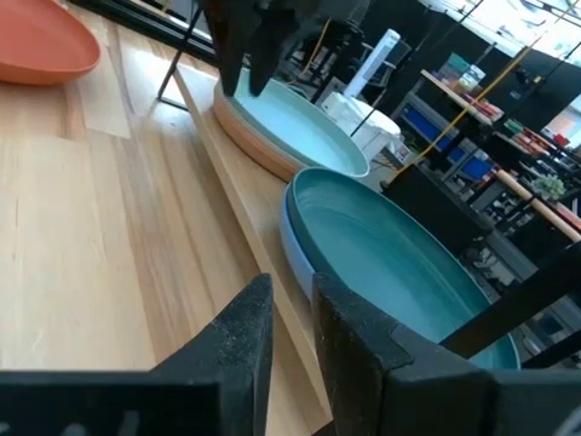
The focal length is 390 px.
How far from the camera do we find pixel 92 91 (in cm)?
36.9

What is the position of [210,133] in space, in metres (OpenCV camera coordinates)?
(-0.073, -0.076, 0.349)

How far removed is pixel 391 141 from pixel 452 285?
2485mm

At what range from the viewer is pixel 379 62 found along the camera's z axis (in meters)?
3.96

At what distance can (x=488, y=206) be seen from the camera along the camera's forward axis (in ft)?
8.65

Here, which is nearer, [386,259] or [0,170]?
[0,170]

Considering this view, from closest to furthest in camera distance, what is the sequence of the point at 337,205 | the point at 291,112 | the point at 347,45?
the point at 337,205 → the point at 291,112 → the point at 347,45

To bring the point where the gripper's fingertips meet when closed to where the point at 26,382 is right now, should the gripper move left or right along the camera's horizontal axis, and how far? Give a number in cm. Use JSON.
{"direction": "left", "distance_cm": 2.5}

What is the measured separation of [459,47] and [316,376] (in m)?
4.25

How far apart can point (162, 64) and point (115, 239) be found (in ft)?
1.16

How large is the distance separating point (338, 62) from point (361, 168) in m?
3.85

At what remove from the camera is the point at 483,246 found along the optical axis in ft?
7.75

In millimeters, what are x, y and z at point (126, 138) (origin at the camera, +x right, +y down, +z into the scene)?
(-148, -72, 343)

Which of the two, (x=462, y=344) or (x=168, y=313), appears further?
(x=168, y=313)

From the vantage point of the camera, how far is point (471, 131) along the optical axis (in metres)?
2.85

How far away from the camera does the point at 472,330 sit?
160 mm

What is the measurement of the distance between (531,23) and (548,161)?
5.680 feet

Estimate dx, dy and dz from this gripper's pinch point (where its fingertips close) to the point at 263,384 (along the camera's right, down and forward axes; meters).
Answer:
(-0.007, 0.012, -0.037)

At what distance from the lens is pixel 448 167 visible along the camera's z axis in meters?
3.36

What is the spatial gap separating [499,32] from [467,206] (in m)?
2.32

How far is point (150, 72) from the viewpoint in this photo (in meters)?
0.48

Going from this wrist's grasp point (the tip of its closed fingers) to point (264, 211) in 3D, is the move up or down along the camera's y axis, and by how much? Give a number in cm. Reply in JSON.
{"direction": "up", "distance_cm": 2.4}

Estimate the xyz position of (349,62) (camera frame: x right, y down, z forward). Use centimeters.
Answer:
(58.3, -156.9, 400.5)

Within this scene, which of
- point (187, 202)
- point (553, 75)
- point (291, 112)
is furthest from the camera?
point (553, 75)

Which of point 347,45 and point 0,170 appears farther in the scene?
point 347,45

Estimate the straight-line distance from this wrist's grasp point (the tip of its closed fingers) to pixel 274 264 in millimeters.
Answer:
153

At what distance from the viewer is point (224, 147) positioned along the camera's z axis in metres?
0.34
